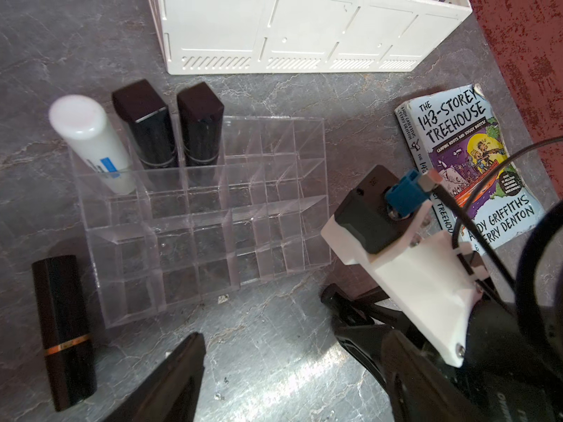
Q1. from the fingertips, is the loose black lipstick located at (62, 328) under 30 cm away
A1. yes

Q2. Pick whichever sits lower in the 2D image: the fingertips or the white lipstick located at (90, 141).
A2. the fingertips

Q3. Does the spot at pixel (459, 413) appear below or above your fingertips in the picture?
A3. below

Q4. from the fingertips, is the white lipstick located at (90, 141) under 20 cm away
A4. yes

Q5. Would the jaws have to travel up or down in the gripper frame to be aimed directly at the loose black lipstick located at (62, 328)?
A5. down

